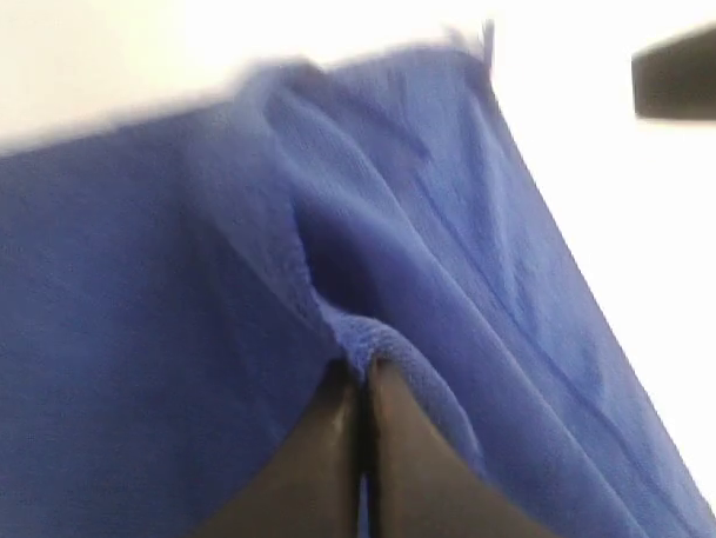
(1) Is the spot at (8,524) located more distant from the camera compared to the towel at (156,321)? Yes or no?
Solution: No
